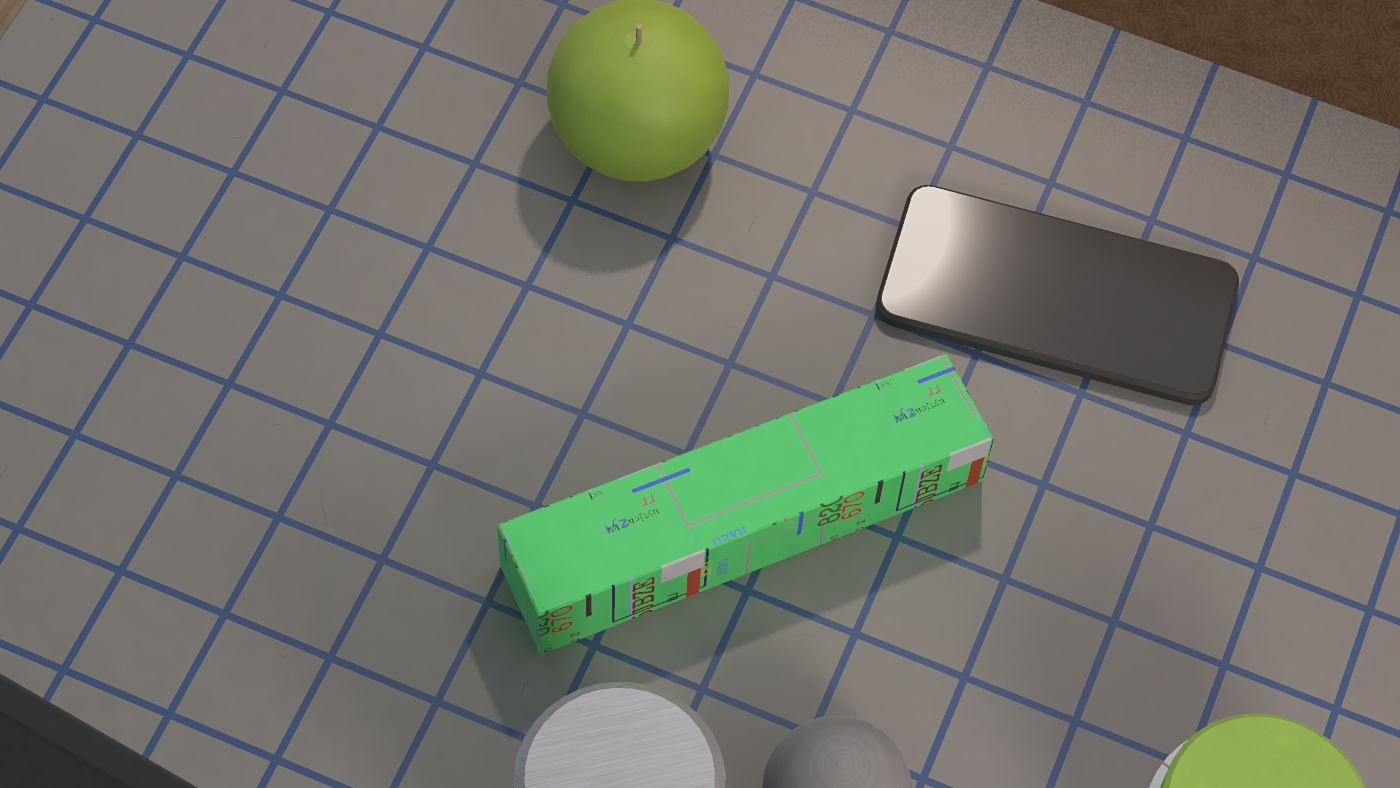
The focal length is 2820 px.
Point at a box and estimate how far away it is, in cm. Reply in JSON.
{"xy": [743, 502], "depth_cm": 110.6}
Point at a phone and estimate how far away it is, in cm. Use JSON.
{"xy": [1059, 294], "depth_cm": 119.2}
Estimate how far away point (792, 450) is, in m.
1.12
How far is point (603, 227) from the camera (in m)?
1.21
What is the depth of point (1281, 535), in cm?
115.0
